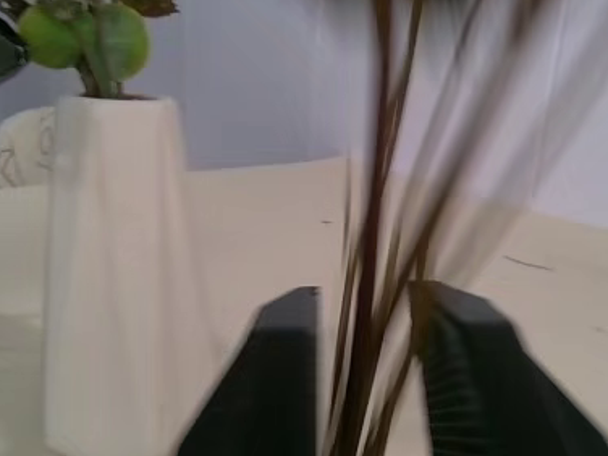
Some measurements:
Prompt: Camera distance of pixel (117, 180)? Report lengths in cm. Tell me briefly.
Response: Around 22 centimeters.

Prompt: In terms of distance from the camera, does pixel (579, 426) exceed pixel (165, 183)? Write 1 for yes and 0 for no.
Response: 0

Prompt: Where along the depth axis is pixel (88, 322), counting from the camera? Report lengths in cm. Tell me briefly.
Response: Close to 23 centimeters.

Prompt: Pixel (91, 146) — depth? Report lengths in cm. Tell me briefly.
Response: The camera is 22 centimeters from pixel (91, 146).

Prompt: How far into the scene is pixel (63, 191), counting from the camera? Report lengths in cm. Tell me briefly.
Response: Maybe 22 centimeters.

